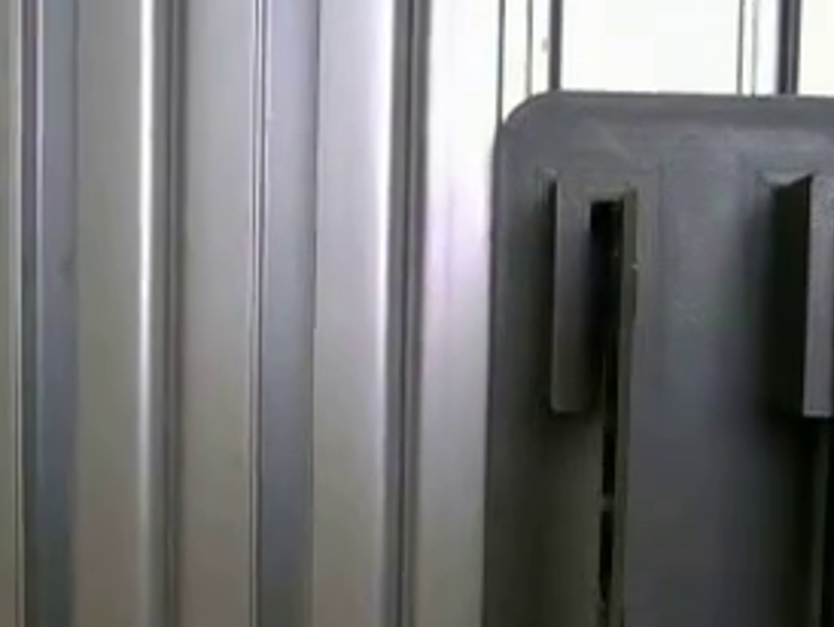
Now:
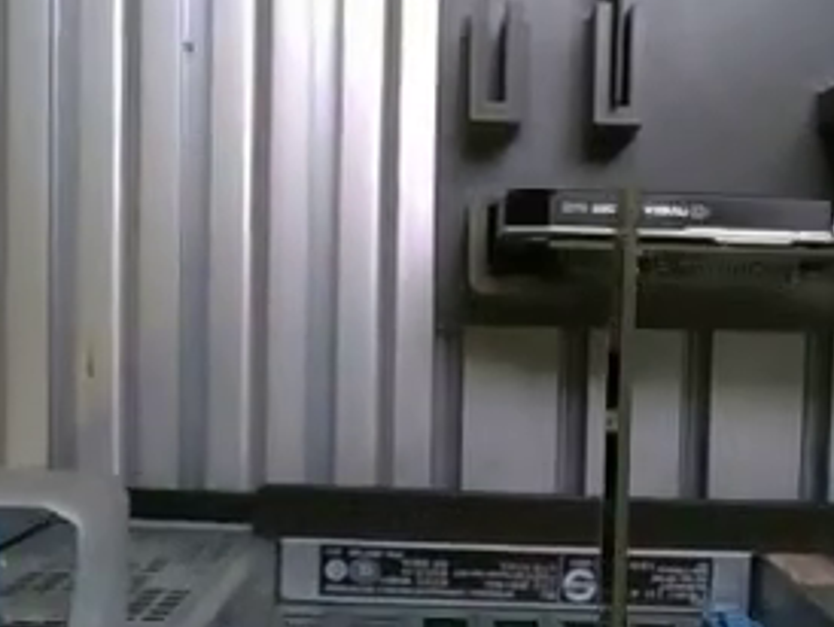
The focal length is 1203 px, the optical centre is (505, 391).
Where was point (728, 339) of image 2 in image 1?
out of view
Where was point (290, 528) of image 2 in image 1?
out of view
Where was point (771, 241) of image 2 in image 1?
out of view
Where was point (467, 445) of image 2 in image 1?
out of view
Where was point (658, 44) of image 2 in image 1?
out of view
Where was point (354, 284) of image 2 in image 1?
out of view
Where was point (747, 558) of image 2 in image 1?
out of view
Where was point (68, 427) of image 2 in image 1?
out of view
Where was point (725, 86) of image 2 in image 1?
out of view
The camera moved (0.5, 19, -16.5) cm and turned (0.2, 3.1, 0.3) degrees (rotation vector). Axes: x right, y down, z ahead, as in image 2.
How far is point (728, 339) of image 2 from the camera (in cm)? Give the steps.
Match in image 1: out of view, so can't triangulate
Estimated depth ≈ 38.2 cm
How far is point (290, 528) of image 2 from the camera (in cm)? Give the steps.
Match in image 1: out of view, so can't triangulate
Estimated depth ≈ 36.2 cm
